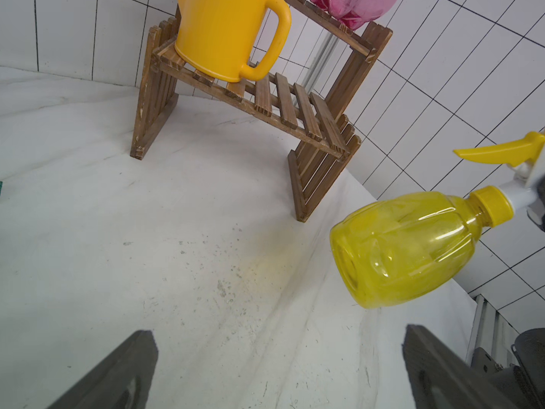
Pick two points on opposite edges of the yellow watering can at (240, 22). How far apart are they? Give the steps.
True span ≈ 12.8 cm
Edge pixels: (180, 22), (290, 22)
Span in the image = 290 - 180 = 110 px
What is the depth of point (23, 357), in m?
0.18
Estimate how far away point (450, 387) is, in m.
0.07
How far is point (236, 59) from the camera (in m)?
0.31
